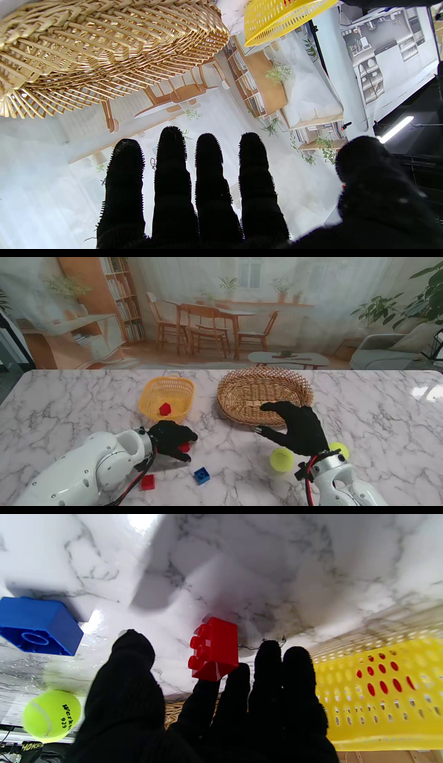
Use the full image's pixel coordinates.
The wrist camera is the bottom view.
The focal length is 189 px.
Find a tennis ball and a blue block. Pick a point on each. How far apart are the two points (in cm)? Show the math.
Tennis ball: at (51, 714), depth ≈ 24.3 cm
Blue block: at (38, 626), depth ≈ 9.8 cm
Difference in the image plane ≈ 15.8 cm
Depth difference = 24.3 − 9.8 = 14.5 cm
Distance = √(difference in the image plane² + depth difference²) = √(15.8² + 14.5²) = 21.4 cm
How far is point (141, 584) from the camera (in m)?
0.100
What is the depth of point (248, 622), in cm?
12.6
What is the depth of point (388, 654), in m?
0.134
